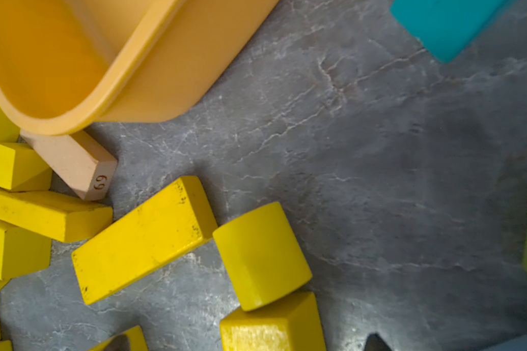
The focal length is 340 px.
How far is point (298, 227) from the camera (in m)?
0.146
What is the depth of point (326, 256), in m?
0.140
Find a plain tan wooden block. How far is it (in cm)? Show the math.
Location: (75, 154)
Opposite edges: (54, 171), (90, 136)
Size in pixels = √((90 - 54)² + (171 - 136)²) = 50 px
Physical size ≈ 2.8 cm
Depth = focal length · physical size / size in pixels = 340 · 2.8 / 50 = 19.0 cm
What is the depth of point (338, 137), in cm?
13.9
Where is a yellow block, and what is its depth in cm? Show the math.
Location: (170, 225)
Opposite edges: (127, 214), (157, 268)
Size in pixels = √((157 - 127)² + (268 - 214)²) = 62 px
Physical size ≈ 3.0 cm
Depth = focal length · physical size / size in pixels = 340 · 3.0 / 62 = 16.5 cm
